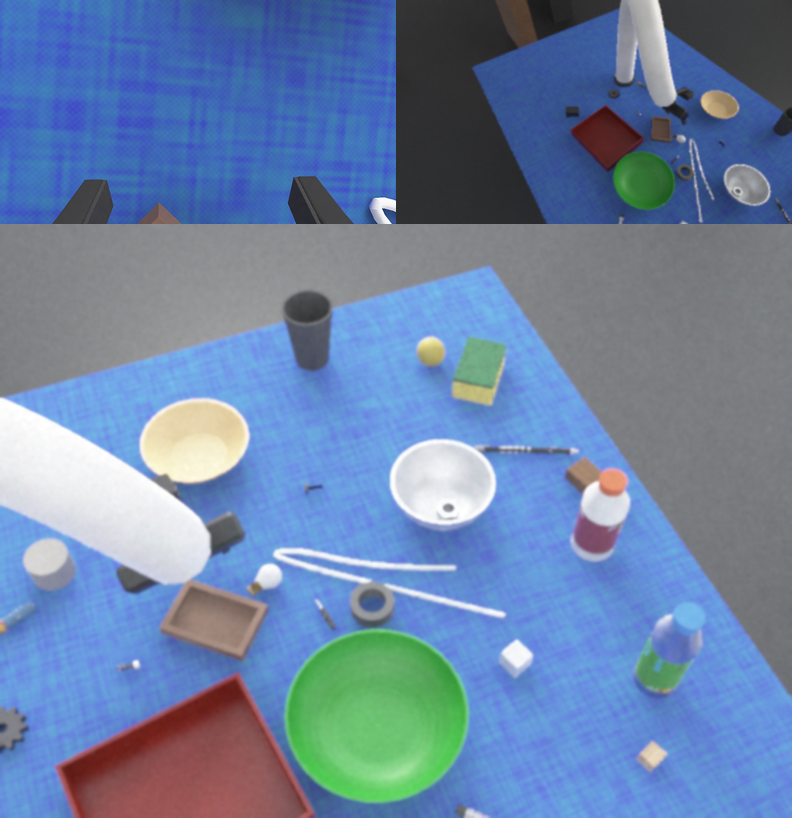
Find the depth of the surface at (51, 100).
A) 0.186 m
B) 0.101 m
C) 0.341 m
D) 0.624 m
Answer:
B
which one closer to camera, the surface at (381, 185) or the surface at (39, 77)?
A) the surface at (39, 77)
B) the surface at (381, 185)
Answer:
A
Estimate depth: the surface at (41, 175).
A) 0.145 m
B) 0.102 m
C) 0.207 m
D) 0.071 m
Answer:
B
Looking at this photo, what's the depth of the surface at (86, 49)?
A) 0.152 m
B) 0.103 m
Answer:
B
